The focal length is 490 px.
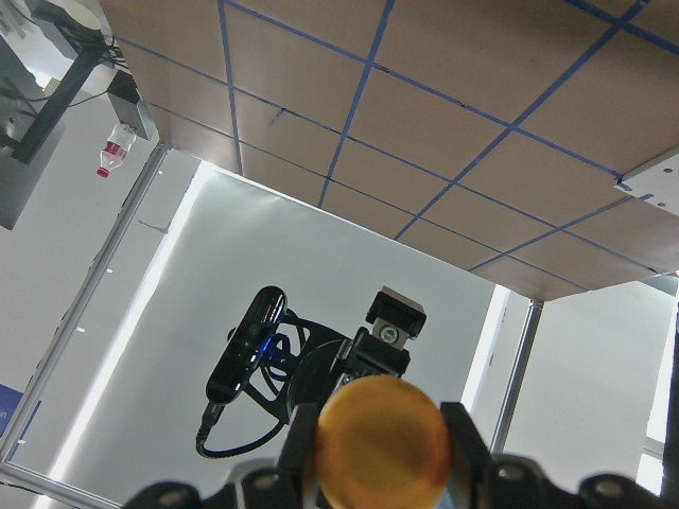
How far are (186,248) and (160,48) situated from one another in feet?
5.19

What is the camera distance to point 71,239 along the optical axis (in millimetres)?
2376

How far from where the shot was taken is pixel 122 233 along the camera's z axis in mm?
1321

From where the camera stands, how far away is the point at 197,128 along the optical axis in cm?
121.9

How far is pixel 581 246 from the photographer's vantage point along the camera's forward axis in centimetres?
104.9

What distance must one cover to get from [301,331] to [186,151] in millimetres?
1163

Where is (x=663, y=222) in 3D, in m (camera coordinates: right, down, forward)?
(0.557, -0.056, 0.851)

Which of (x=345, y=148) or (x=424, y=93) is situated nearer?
(x=424, y=93)

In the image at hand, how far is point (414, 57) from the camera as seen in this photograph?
2.288ft

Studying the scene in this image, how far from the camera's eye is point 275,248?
2444 millimetres

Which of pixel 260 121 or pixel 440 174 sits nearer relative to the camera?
pixel 440 174

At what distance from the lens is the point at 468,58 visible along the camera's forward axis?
659 millimetres

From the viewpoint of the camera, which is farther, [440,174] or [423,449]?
[440,174]

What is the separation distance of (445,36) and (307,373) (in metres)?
0.50

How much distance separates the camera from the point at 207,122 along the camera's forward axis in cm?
116.3

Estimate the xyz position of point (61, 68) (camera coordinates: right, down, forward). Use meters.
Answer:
(-0.744, -0.494, 1.301)

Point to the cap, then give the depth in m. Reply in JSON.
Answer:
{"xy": [382, 451], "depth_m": 0.133}

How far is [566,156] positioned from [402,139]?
0.28 m
